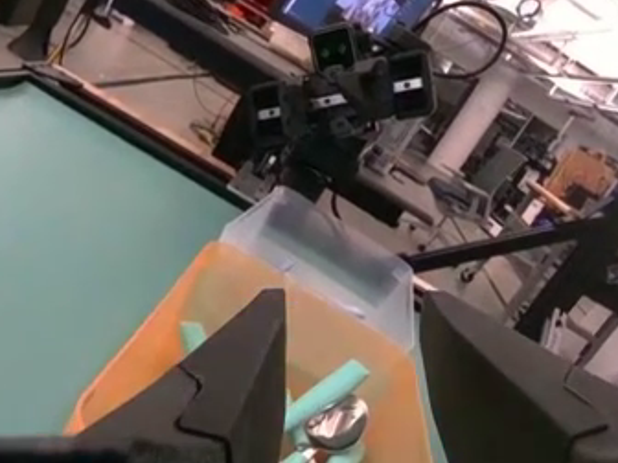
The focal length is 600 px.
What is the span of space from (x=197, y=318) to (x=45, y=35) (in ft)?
13.17

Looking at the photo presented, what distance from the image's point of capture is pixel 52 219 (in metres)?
0.49

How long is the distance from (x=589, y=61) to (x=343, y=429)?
4.92 m

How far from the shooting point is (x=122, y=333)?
1.342 feet

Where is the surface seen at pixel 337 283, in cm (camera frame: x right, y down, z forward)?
(3.3, 6.2, 71.5)

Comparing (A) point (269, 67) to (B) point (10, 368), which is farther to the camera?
(A) point (269, 67)

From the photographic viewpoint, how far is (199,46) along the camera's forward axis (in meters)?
1.11

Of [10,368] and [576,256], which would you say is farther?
[576,256]

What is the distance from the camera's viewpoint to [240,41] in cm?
113.5

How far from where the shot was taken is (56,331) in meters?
0.37

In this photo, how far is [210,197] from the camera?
745 mm

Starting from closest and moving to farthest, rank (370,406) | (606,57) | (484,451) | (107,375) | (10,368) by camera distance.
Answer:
(484,451)
(107,375)
(10,368)
(370,406)
(606,57)

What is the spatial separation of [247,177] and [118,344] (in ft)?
1.52

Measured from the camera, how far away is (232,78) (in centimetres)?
113.0

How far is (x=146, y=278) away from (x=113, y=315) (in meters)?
0.07

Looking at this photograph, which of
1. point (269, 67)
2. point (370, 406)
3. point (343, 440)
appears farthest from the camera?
point (269, 67)

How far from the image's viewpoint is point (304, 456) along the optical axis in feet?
1.26

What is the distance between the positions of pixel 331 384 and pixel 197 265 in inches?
5.15

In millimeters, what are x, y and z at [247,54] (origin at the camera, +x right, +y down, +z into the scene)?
(-116, -333, 1105)

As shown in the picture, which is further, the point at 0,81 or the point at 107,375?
the point at 0,81

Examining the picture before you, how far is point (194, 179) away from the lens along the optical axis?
76.8 cm

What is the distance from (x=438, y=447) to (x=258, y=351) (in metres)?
0.47

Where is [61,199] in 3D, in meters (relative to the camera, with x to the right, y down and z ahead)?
(-0.221, -0.029, 0.526)
